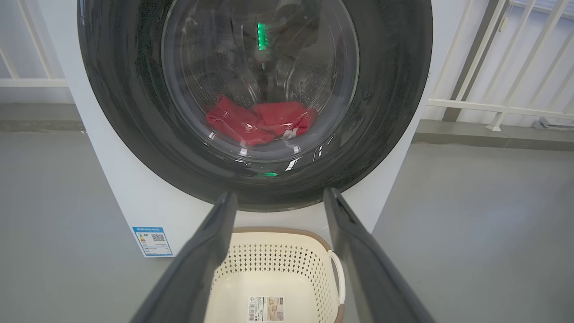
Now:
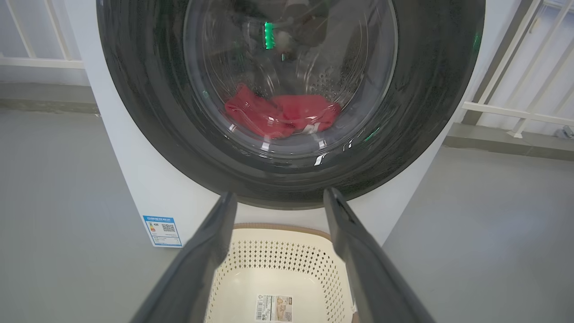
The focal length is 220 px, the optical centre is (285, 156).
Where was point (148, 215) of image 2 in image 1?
[138, 226]
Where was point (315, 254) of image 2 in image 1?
[302, 253]
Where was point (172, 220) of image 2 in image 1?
[161, 229]
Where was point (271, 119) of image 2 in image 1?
[249, 126]
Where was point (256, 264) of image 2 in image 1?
[247, 268]
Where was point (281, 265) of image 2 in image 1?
[272, 267]
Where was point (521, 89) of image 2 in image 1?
[495, 85]
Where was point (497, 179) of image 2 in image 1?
[478, 171]
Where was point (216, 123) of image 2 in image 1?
[196, 132]
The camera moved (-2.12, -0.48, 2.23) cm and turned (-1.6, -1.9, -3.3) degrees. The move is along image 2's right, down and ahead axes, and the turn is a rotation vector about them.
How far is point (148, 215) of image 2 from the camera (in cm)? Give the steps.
Same point in image 1: (138, 226)
Lens distortion: small
With the camera's turn undone = (138, 226) rotated by (1.6, 1.9, 3.3) degrees = (146, 210)
Disparity in y = 210 − 215 = -5 px, too small to triangulate
Estimated depth ≈ 45.6 cm
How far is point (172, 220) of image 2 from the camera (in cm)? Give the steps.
Same point in image 1: (161, 229)
Lens distortion: small
With the camera's turn undone = (161, 229) rotated by (1.6, 1.9, 3.3) degrees = (168, 214)
Disparity in y = 214 − 220 = -6 px, too small to triangulate
Estimated depth ≈ 46.7 cm
